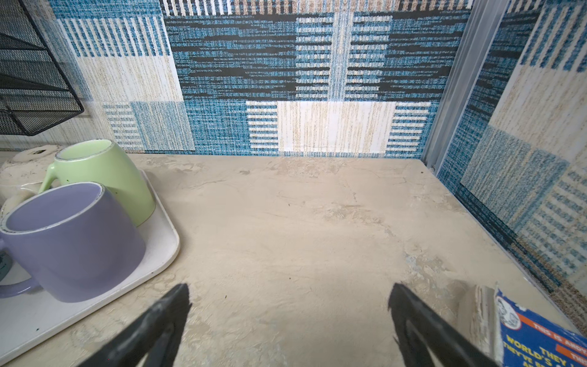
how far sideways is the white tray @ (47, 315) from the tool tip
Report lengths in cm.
My estimate is 23.8 centimetres to the left.

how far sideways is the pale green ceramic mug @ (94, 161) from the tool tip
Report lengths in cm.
My estimate is 23.3 centimetres to the left.

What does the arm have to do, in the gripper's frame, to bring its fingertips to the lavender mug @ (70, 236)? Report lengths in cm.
It's 19.4 centimetres to the left, 3.3 centimetres down and 7.7 centimetres forward in the gripper's frame.

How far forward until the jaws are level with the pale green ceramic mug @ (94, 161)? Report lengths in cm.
Around 16.3 centimetres forward.

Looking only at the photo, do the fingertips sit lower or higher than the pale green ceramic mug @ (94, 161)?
In the photo, the fingertips appear lower than the pale green ceramic mug @ (94, 161).

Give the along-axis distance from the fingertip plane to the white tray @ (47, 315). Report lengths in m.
0.061 metres along the approach axis.

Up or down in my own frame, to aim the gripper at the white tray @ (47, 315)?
In the end effector's frame, the vertical direction toward the white tray @ (47, 315) is down.

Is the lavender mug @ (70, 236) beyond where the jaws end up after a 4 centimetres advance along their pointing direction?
yes

